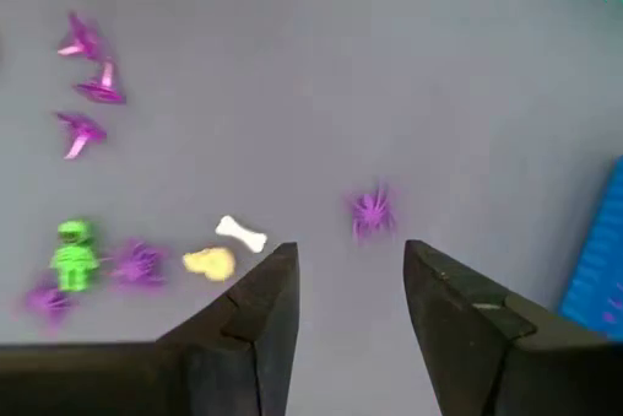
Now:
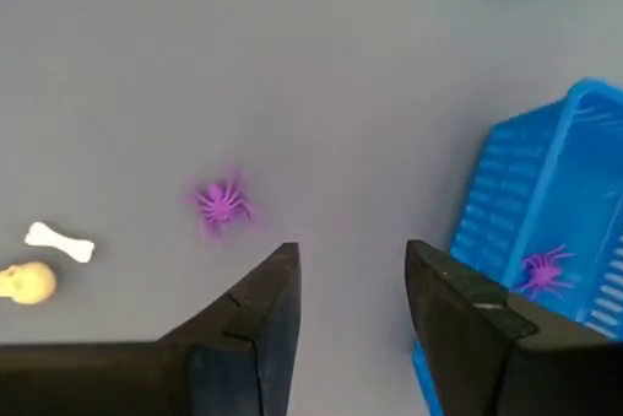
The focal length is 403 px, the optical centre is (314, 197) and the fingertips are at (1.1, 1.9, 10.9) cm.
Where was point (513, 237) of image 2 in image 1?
out of view
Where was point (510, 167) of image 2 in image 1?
out of view
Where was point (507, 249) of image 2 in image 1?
out of view
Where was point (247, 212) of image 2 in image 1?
[392, 220]
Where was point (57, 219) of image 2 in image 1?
[242, 214]
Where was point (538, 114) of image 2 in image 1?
out of view
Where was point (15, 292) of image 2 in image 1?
[207, 269]
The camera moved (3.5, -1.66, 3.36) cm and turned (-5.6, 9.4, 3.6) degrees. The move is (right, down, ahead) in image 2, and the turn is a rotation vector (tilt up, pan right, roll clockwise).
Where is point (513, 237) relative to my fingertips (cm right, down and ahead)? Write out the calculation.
Match in image 1: out of view, so can't triangulate
Depth ≈ 14.5 cm
Right of the camera = (x - centre x) * depth / focal length = (513 - 314) * 14.5 / 403 = 7.2 cm
Down from the camera = (y - centre y) * depth / focal length = (237 - 197) * 14.5 / 403 = 1.4 cm
From the fingertips = (right, down, depth) - fingertips = (7.2, 1.4, 14.5) - (1.1, 1.9, 10.9) = (6.1, -0.5, 3.6) cm
Between the fingers? no
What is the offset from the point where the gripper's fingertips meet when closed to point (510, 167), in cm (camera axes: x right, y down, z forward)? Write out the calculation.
Match in image 1: out of view, so can't triangulate
Depth ≈ 16.1 cm
Right of the camera = (x - centre x) * depth / focal length = (510 - 314) * 16.1 / 403 = 7.8 cm
Down from the camera = (y - centre y) * depth / focal length = (167 - 197) * 16.1 / 403 = -1.2 cm
From the fingertips = (right, down, depth) - fingertips = (7.8, -1.2, 16.1) - (1.1, 1.9, 10.9) = (6.7, -3.1, 5.2) cm
Between the fingers? no
